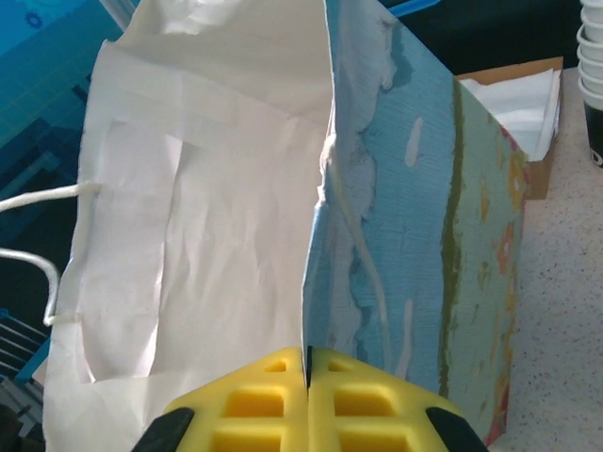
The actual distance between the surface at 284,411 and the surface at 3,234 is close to 33 inches.
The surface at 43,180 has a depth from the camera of 29 inches.
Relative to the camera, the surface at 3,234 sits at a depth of 27 inches.
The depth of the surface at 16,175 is 28 inches.
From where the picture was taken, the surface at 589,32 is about 12 inches away.
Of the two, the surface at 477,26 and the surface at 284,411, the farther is the surface at 477,26.
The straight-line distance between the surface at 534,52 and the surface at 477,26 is 4 inches.
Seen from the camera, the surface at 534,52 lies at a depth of 22 inches.
